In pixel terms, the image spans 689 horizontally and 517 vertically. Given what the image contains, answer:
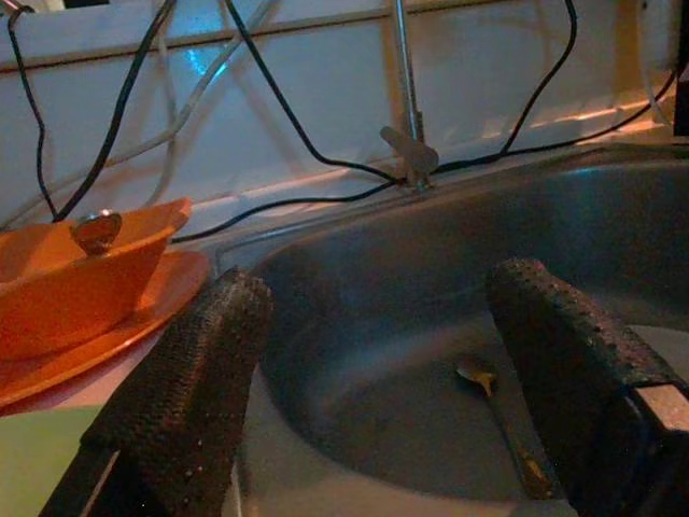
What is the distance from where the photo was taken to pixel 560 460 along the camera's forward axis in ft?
0.245

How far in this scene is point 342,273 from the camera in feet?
1.494

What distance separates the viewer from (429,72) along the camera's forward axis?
1.753ft

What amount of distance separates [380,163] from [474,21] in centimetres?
20.9

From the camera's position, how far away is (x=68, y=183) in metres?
0.420

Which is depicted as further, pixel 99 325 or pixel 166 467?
pixel 99 325

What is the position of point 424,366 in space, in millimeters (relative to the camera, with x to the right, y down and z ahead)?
(82, 116, 468)

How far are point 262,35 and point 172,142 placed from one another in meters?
0.147

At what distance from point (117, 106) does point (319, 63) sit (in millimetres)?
216

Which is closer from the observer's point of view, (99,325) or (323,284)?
(99,325)

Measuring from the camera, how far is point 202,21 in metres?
0.417

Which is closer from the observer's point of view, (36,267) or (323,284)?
(36,267)

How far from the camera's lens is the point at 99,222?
0.202 m

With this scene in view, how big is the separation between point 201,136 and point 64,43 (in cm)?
14.0

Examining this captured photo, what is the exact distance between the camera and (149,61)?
0.419m

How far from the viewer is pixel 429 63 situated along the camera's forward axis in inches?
20.81

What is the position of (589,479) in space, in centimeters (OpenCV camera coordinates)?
(3.8, 3.5, 6.7)

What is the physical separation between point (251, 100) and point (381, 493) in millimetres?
432

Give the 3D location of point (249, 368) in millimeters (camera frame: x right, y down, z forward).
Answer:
(-20, 23, 89)

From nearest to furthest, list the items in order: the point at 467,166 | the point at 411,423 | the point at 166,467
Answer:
the point at 166,467 → the point at 411,423 → the point at 467,166

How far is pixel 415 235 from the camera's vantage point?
0.476 metres

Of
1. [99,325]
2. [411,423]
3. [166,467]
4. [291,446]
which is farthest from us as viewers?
[411,423]

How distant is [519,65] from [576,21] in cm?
7.9
